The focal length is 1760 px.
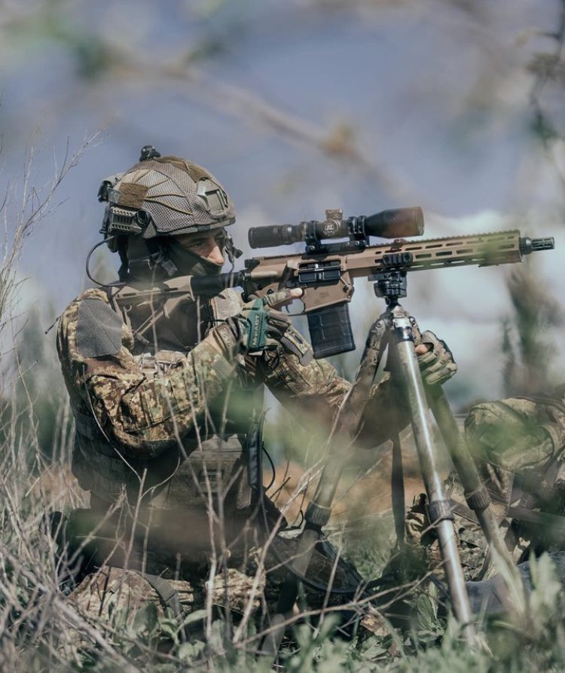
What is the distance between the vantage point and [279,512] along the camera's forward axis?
9422 mm

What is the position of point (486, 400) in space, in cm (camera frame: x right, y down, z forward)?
(105, 33, 907)

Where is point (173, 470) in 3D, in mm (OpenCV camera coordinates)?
(-543, 669, 8797)

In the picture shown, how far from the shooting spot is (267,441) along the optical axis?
9.34 m

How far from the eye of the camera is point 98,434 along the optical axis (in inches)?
346

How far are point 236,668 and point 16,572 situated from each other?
1.19 metres

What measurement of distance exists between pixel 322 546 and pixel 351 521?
249cm

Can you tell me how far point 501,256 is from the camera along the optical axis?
7.88 metres

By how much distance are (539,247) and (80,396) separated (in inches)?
96.6

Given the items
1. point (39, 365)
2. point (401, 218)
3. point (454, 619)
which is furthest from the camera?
point (39, 365)

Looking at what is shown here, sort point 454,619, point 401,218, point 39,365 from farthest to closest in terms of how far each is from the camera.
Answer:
1. point 39,365
2. point 401,218
3. point 454,619

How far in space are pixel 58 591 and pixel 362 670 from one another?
117 cm

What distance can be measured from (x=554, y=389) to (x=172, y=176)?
7.65 ft

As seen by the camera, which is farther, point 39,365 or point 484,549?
point 39,365

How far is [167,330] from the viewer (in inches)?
372

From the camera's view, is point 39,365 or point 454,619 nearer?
point 454,619

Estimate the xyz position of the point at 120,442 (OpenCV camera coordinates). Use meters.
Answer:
(-0.78, 0.51, 8.47)

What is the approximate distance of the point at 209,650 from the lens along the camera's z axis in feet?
19.0

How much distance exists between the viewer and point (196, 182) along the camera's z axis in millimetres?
9562

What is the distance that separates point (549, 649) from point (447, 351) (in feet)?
8.03

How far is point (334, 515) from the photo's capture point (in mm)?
13211

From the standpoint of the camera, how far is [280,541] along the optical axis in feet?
30.2

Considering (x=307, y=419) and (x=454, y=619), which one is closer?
(x=454, y=619)
